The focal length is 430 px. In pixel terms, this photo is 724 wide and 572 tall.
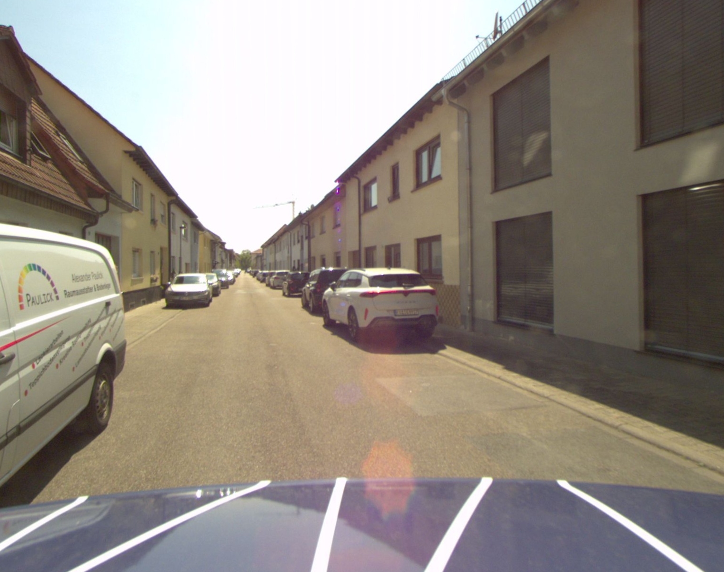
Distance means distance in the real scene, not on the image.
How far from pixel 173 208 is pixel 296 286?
9689 millimetres

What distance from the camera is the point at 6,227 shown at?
785cm

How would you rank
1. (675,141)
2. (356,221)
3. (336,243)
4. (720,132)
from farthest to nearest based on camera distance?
(336,243) > (356,221) > (675,141) > (720,132)

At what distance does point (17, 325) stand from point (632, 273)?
712 cm

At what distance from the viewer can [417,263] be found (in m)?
14.0

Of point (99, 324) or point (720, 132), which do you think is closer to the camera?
point (99, 324)

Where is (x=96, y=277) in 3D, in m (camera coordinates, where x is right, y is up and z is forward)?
(-2.82, 0.09, 4.43)

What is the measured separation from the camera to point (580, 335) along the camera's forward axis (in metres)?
7.40

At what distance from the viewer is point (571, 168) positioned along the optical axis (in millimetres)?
7363

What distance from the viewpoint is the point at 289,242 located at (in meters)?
53.3

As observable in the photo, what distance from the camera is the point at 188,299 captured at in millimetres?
17831

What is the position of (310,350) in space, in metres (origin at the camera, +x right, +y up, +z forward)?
(-1.08, -1.31, 8.94)

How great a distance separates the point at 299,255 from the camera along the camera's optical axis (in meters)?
42.6

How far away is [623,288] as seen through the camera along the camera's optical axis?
653 centimetres

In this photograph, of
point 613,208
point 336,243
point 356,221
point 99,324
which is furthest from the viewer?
point 336,243

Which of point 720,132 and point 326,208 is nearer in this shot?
point 720,132

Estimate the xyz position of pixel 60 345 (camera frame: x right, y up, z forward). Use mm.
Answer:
(-2329, -458, 3247)

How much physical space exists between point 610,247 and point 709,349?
1907mm

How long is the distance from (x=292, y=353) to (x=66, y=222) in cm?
700

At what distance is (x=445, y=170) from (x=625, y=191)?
5835 millimetres

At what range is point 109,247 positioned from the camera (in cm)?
1483

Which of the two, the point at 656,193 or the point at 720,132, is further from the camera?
the point at 656,193

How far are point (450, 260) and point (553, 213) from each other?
3.99 metres
